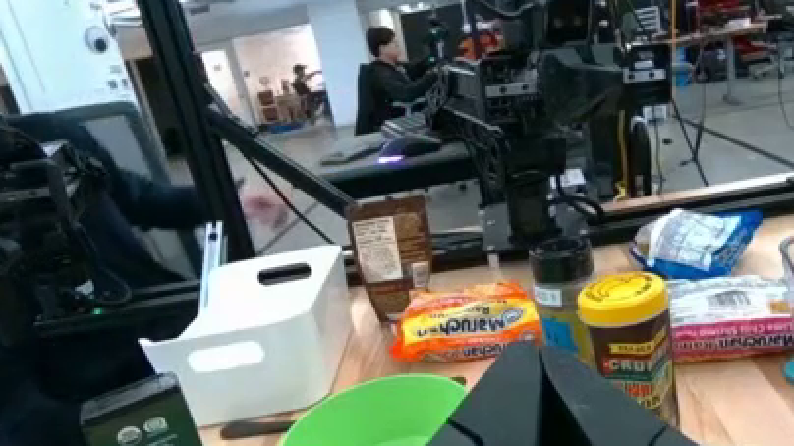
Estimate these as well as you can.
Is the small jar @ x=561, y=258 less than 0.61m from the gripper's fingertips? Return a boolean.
true
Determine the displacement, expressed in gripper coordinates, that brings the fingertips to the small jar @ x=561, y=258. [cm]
4.4cm right, 9.6cm down, 31.7cm forward
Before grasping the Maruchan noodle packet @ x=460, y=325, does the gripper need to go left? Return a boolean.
true
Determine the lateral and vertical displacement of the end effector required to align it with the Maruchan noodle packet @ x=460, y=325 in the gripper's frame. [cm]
2.9cm left, 18.7cm down
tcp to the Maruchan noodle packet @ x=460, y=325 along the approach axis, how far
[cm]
39.9cm
